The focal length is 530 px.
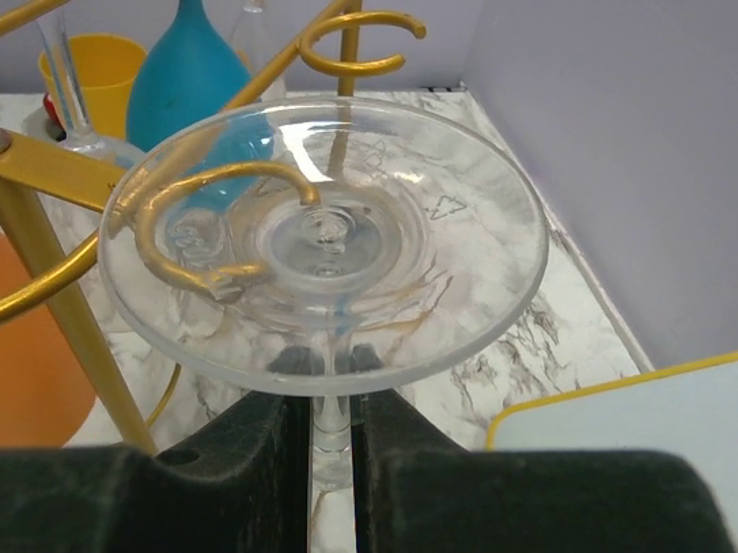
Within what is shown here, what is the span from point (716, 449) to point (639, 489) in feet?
1.121

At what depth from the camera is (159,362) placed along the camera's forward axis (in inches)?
17.45

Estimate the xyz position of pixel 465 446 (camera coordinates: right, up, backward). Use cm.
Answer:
(7.9, -14.0, -43.9)

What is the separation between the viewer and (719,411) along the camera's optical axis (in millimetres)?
317

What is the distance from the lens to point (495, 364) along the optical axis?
1.626ft

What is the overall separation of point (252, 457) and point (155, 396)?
392 millimetres

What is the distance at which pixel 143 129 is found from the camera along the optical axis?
0.871 ft

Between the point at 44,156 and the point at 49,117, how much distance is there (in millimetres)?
535

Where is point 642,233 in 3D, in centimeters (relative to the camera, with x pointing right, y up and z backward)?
(26.8, 4.3, -53.0)

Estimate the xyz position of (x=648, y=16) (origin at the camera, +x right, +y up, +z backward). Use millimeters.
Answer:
(255, 237, -493)

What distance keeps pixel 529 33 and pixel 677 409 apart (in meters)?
0.516

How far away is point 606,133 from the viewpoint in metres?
0.563

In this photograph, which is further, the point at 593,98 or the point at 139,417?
the point at 593,98

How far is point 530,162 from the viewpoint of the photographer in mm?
703

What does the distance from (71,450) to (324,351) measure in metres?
0.050

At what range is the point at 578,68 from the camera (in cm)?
59.5

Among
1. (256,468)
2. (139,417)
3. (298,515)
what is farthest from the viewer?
(139,417)

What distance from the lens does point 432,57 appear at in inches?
31.93

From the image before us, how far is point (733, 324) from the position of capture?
44.2 cm

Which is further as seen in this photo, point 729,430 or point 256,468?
point 729,430

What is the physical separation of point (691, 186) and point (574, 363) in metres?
0.187

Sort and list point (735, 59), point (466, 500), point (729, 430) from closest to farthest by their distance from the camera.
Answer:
point (466, 500), point (729, 430), point (735, 59)
